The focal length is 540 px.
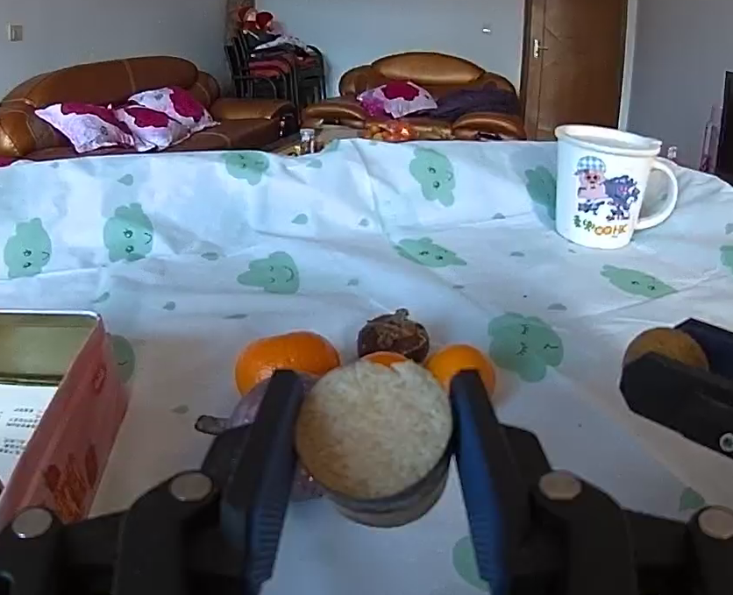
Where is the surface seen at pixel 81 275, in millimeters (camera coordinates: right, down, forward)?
(-218, -13, 369)

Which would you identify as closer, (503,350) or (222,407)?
(222,407)

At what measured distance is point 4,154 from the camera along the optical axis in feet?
6.665

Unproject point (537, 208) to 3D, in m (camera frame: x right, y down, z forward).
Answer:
(0.171, -0.086, 0.510)

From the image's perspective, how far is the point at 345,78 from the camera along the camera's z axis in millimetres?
4056

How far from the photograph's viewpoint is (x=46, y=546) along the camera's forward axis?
64mm

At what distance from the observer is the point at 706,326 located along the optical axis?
0.146 meters

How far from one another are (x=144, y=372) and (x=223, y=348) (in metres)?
0.047

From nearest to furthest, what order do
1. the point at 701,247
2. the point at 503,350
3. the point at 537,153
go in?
the point at 503,350 → the point at 701,247 → the point at 537,153

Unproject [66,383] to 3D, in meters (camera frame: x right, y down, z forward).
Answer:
(-0.114, 0.035, 0.181)

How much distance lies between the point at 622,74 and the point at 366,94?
224.1 cm

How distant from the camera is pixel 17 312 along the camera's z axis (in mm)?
225

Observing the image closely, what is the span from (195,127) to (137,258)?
279.8cm

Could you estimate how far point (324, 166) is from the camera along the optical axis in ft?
1.550

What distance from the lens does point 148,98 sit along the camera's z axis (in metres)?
2.816

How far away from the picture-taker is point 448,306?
1.106ft

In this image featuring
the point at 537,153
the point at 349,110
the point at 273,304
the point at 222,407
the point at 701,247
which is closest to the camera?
the point at 222,407

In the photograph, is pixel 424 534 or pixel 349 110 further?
pixel 349 110

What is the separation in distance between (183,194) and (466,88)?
372.6cm

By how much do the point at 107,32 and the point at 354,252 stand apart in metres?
3.437

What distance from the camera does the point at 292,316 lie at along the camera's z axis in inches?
12.84

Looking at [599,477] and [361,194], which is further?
[361,194]

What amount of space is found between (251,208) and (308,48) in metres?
4.198
